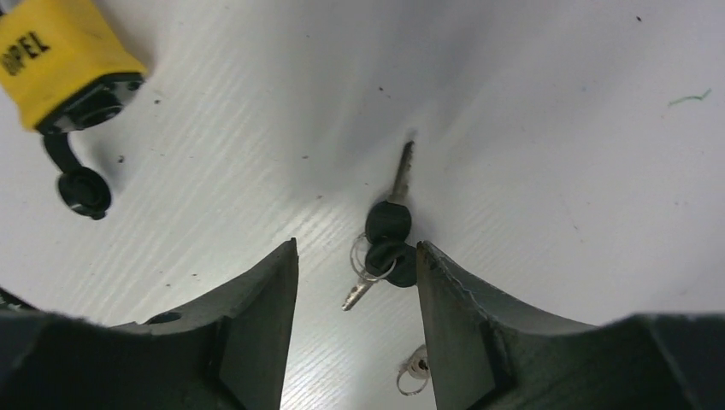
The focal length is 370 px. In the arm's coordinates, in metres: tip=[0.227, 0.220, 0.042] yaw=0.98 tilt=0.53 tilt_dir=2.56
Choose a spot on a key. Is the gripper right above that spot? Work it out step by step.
Key: at (388, 222)
Where the gripper would land: (357, 214)
Offset right in the image ≈ 0.015 m
Offset up in the image ≈ -0.002 m
Image right, in the arm's axes = (cos(yaw), sin(yaw)) = (cos(0.98), sin(0.98)) = (0.557, 0.830)
Image up, in the arm's axes = (-sin(yaw), cos(yaw)) = (-0.830, 0.557)
Move = offset right × image right + offset up × image up = 0.015 × (0.557, 0.830) + (-0.002) × (-0.830, 0.557) = (0.010, 0.011) m
Target = tip + move = (0.227, 0.220) + (0.010, 0.011) = (0.237, 0.231) m
Length of the move = √(0.010² + 0.011²) = 0.015 m
Lined up (within 0.02 m)? 0.015 < 0.02, so yes
